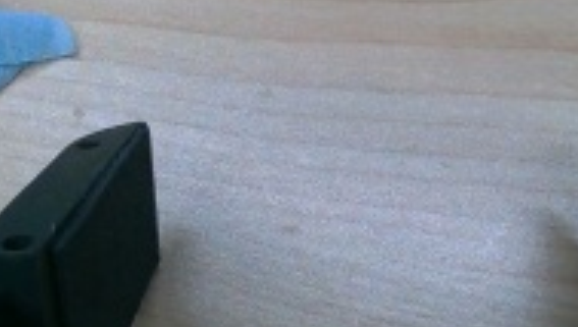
Seen from the camera, the surface at 246,163 lies at a depth of 11.1 cm.
Going straight from the surface at 515,74 to the surface at 154,38 covers 6.6 cm.
Seen from the camera, the surface at 515,74 lies at a depth of 11.7 cm.
As far as I can tell, the surface at 380,178 is 10.9 cm from the camera.
Along the camera's viewing axis, the surface at 295,22 is 12.4 cm out.
The real-world distance between the surface at 133,44 and the surface at 295,22 is approximately 3.0 cm.
